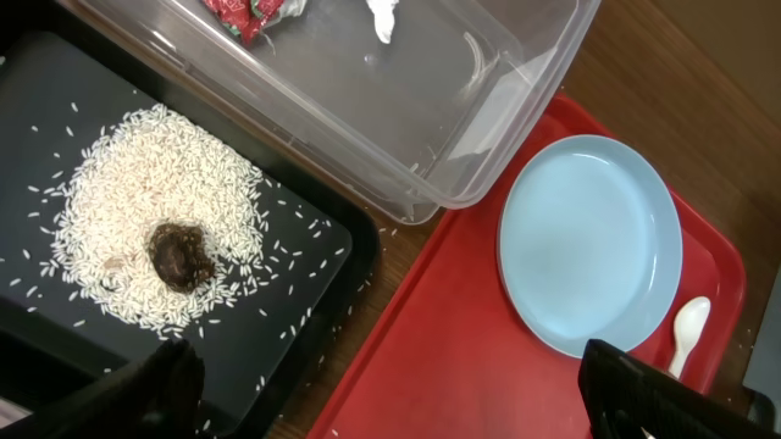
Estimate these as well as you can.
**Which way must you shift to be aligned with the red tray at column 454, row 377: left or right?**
Right

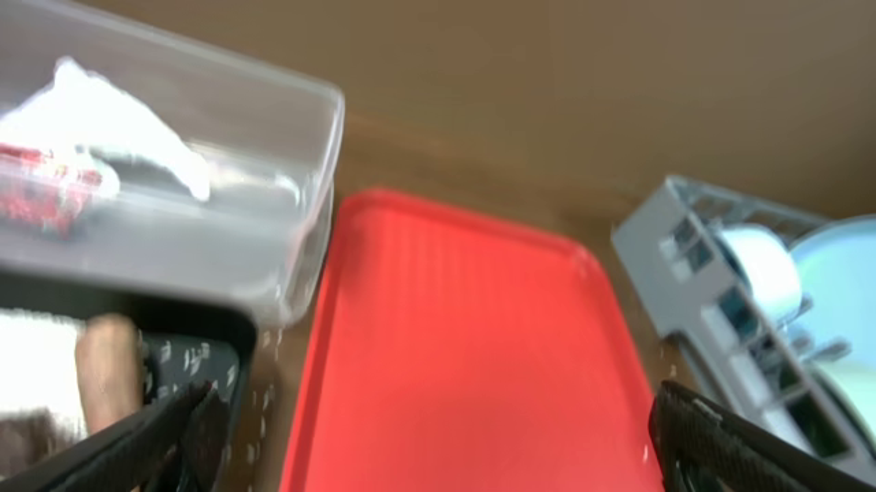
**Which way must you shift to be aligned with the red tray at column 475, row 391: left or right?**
Right

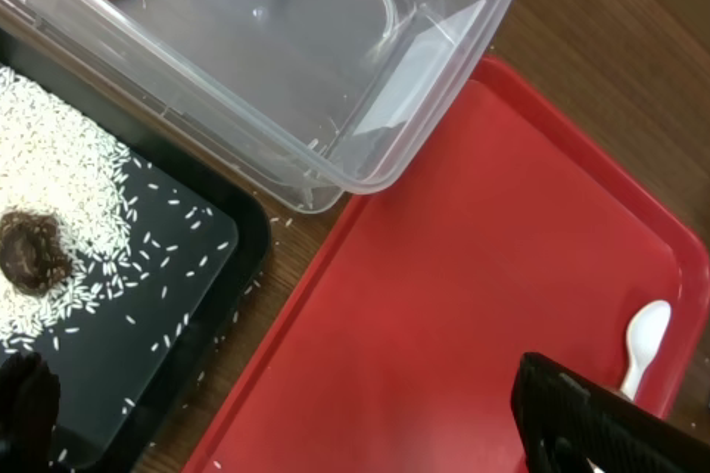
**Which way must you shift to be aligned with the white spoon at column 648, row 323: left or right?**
Right

